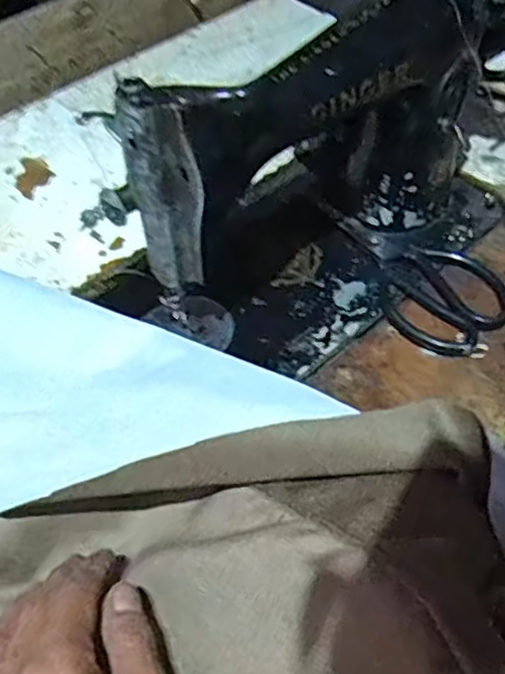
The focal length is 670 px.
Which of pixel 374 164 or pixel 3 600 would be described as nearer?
pixel 3 600

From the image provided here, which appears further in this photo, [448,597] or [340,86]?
[340,86]

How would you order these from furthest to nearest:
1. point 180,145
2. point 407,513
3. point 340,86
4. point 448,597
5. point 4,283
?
point 4,283
point 340,86
point 180,145
point 407,513
point 448,597

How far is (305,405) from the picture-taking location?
36.8cm

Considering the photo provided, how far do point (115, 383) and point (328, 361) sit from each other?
147mm

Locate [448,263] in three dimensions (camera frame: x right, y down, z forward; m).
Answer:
(0.155, -0.059, 0.522)

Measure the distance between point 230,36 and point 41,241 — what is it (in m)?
0.352

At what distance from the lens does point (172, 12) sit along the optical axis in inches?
33.74

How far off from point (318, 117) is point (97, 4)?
510mm

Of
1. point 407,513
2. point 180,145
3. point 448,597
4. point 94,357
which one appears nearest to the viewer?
point 448,597

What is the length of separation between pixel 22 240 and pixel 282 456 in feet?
1.109

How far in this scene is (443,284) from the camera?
0.507m

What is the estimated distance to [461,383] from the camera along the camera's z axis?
455 millimetres

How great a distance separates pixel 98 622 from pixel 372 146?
37.9cm

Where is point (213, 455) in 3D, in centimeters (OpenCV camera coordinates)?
(-1.9, 5.8, 33.8)

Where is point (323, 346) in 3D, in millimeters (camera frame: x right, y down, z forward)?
(52, 7, 484)

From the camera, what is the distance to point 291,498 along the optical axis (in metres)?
0.324

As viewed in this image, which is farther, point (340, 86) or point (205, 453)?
point (340, 86)

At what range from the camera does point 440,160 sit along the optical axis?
508 millimetres

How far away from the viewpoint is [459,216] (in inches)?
21.87

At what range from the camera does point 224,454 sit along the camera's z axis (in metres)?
0.336

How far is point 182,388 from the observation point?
411mm

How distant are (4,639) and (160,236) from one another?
227 millimetres
